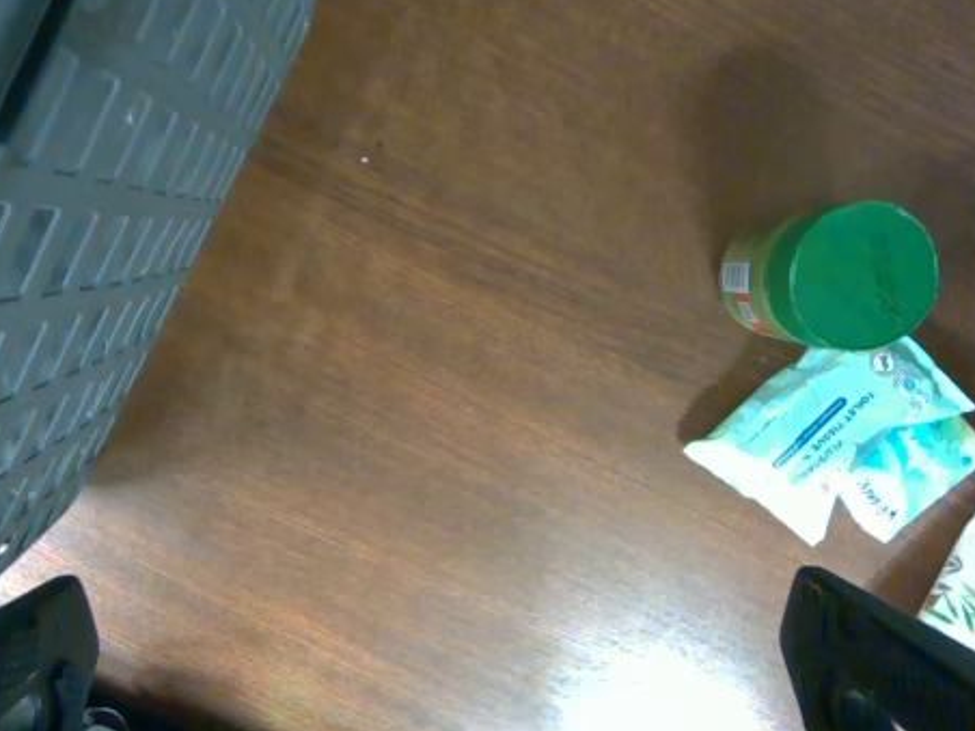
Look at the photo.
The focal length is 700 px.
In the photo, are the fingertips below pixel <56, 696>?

No.

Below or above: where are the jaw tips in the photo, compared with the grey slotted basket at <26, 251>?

The jaw tips appear below the grey slotted basket at <26, 251> in the photo.

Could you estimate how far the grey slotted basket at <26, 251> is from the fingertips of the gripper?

It's 6.0 inches.

